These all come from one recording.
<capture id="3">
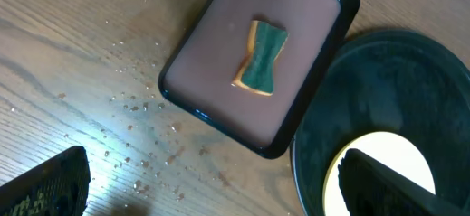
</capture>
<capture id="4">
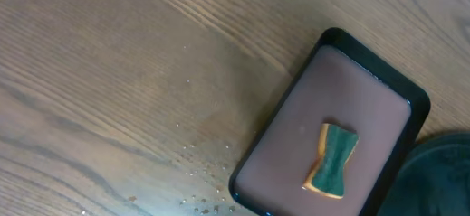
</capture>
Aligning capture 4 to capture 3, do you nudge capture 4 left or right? left
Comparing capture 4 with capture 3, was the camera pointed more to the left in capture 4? yes
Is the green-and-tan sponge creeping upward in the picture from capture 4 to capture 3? yes
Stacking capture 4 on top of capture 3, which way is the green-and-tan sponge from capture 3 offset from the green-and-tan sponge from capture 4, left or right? left
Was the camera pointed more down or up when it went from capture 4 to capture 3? down
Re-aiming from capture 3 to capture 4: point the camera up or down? up
